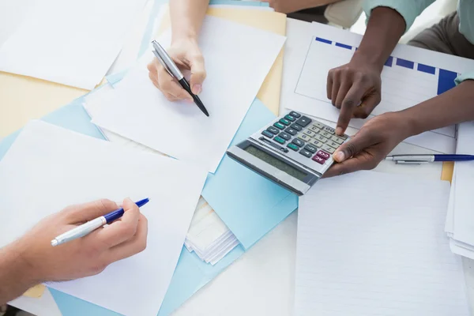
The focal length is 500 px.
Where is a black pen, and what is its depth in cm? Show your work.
Position in the image: (176, 73)
Opposite edges: (152, 42), (208, 115)
Apparent size = √((208 - 152)² + (115 - 42)²) = 92 px
Physical size ≈ 14.1 cm
Distance from the camera = focal length · physical size / apparent size = 500 · 14.1 / 92 = 76.6 cm
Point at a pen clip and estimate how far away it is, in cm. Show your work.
Position in the image: (410, 162)
Opposite edges: (395, 162), (427, 162)
Apparent size = 427 - 395 = 32 px
Physical size ≈ 4.9 cm
Distance from the camera = focal length · physical size / apparent size = 500 · 4.9 / 32 = 76.6 cm
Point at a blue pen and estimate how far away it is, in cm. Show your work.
Position in the image: (92, 225)
Opposite edges: (51, 244), (148, 199)
Apparent size = √((148 - 51)² + (244 - 199)²) = 107 px
Physical size ≈ 12.9 cm
Distance from the camera = focal length · physical size / apparent size = 500 · 12.9 / 107 = 60.3 cm
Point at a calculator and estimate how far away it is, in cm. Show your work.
Position in the image: (290, 152)
Opposite edges: (230, 156), (348, 137)
Apparent size = √((348 - 230)² + (156 - 137)²) = 120 px
Physical size ≈ 16.8 cm
Distance from the camera = focal length · physical size / apparent size = 500 · 16.8 / 120 = 70.0 cm
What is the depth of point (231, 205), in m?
0.689
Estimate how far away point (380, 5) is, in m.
0.860
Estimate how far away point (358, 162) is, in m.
0.709
